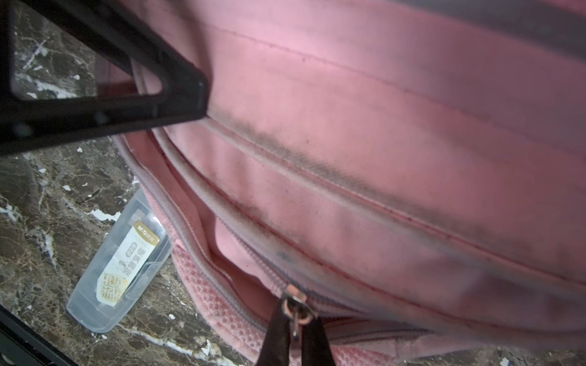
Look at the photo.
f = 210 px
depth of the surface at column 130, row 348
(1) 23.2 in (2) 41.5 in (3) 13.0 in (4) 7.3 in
4
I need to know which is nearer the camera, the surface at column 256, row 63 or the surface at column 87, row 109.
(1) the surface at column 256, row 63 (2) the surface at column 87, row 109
2
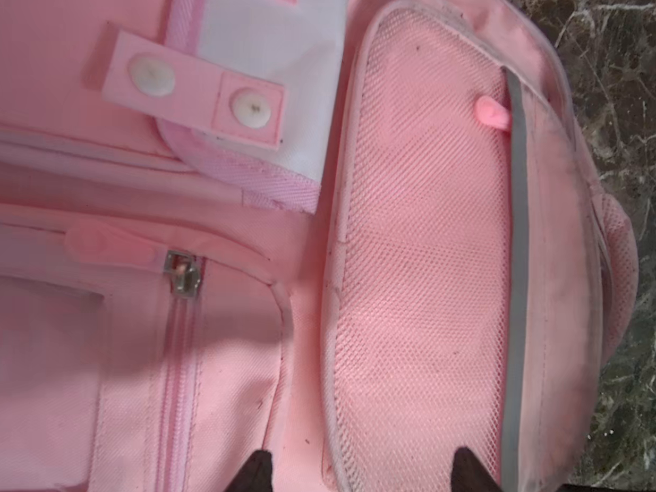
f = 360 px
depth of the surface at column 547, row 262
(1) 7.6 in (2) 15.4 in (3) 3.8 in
1
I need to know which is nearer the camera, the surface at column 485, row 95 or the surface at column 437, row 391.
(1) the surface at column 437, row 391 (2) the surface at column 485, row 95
1
